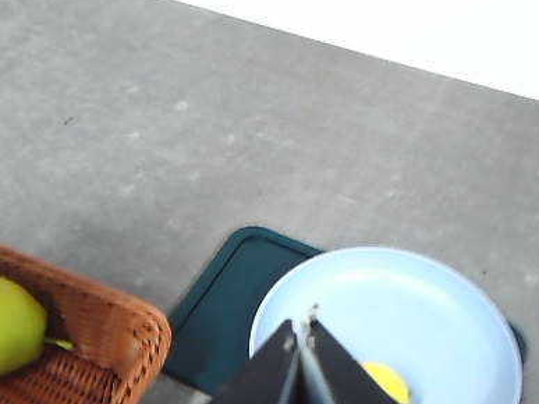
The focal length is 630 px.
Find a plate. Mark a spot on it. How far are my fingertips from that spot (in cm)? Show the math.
Where the fingertips would meet: pixel (305, 364), depth: about 12.3 cm
Plate: pixel (399, 309), depth: about 50.8 cm
Ahead = object depth - fingertip depth = 50.8 - 12.3 = 38.5 cm
Right of the fingertips: about 7.9 cm
Down from the fingertips: about 4.8 cm
Straight-line distance = sqrt(ahead^2 + right^2 + down^2) = sqrt(38.5^2 + 7.9^2 + 4.8^2) = 39.6 cm
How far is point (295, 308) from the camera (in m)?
0.497
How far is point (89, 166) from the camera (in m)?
0.626
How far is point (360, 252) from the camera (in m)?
0.523
